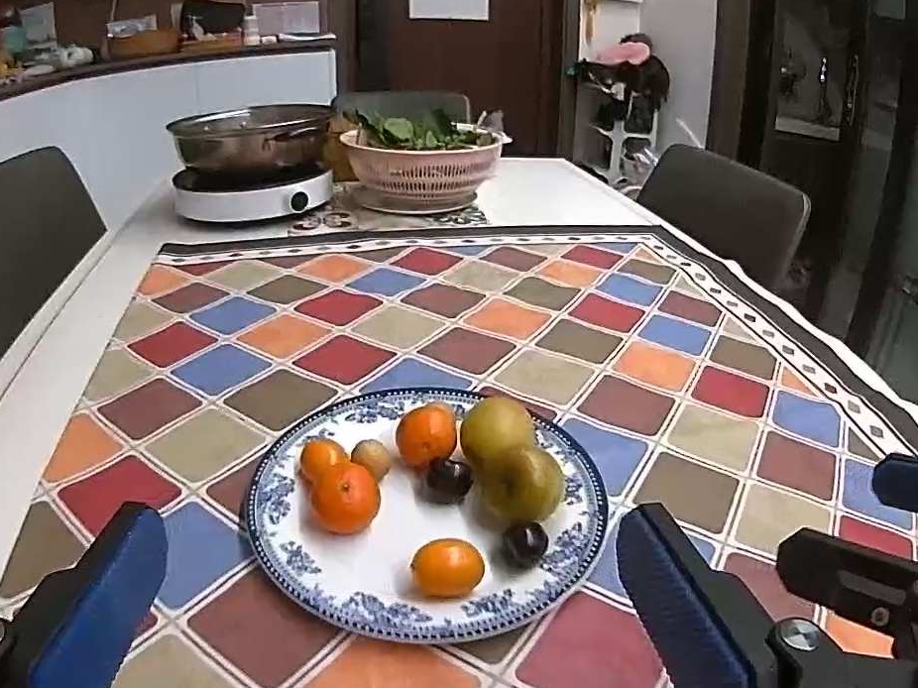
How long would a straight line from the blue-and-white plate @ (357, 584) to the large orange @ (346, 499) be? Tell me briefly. Measured point to point, the blue-and-white plate @ (357, 584) and the large orange @ (346, 499) are 2 in apart.
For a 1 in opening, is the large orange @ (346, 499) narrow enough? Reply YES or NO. NO.
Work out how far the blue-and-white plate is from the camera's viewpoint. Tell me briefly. From the lens, the blue-and-white plate is about 12 in away.
